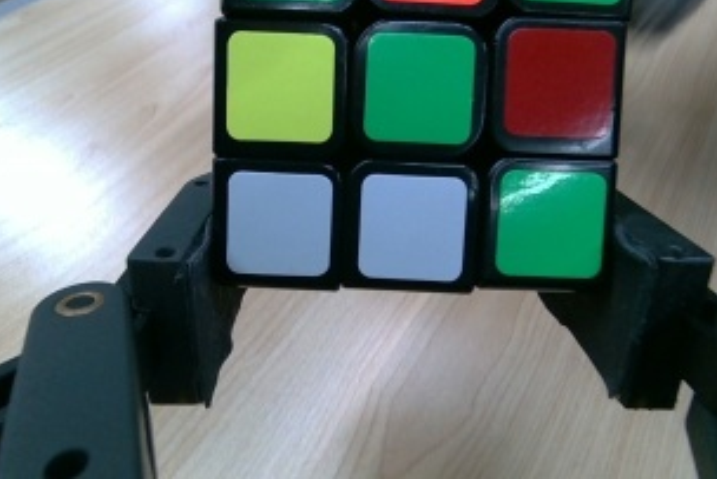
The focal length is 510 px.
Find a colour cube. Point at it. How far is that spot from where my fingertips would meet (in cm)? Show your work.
Where the fingertips would meet: pixel (382, 230), depth ~ 11.4 cm
Colour cube: pixel (421, 27), depth ~ 7.2 cm
Ahead = object depth - fingertip depth = 7.2 - 11.4 = -4.2 cm
Right of the fingertips ~ 0.2 cm
Down from the fingertips ~ -3.1 cm
Distance = sqrt(ahead**2 + right**2 + down**2) = sqrt((-4.2)**2 + 0.2**2 + (-3.1)**2) = 5.2 cm
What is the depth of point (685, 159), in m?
0.223
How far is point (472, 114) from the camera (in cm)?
7.4
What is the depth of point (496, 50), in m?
0.073
